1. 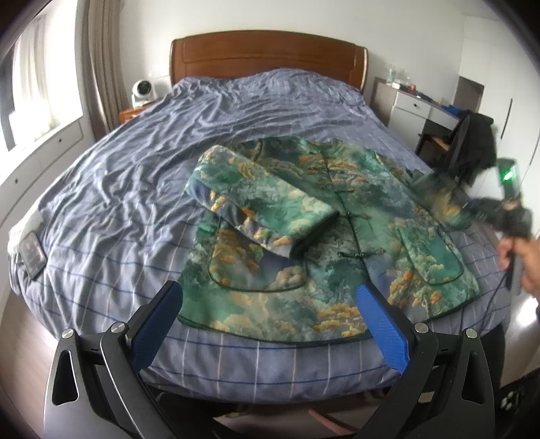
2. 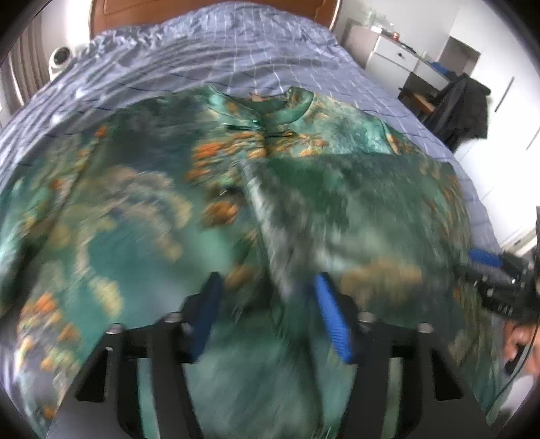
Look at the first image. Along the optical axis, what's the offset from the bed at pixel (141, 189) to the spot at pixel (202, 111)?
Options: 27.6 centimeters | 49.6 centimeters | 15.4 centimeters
49.6 centimeters
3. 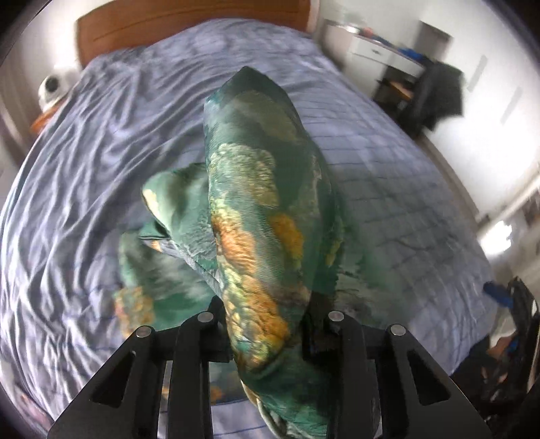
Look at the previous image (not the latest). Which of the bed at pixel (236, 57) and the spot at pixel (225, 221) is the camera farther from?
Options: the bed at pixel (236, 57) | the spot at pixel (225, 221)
the bed at pixel (236, 57)
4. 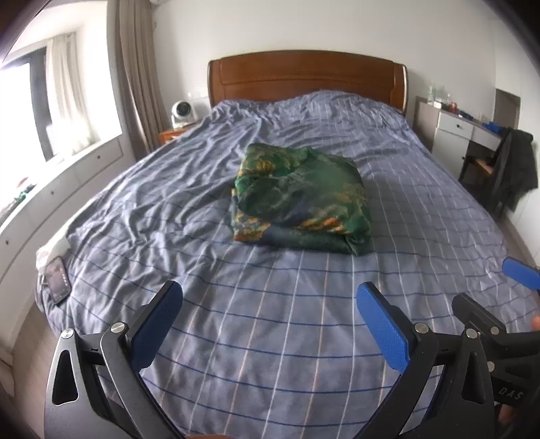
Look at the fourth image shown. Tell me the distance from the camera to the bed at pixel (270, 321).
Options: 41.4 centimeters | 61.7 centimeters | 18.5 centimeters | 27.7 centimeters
27.7 centimeters
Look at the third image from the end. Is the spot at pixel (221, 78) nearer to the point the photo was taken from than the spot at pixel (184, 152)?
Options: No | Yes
No
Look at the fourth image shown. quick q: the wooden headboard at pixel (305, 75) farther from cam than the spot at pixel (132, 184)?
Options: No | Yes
Yes
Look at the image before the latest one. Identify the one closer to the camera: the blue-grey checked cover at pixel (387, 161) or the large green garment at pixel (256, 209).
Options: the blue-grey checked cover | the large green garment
the large green garment
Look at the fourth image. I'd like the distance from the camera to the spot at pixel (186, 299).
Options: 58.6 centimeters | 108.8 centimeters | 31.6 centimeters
31.6 centimeters
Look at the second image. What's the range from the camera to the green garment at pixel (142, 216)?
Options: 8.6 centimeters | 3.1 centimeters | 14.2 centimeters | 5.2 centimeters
14.2 centimeters
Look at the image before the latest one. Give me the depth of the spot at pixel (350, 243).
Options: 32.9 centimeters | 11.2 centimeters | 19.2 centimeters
32.9 centimeters
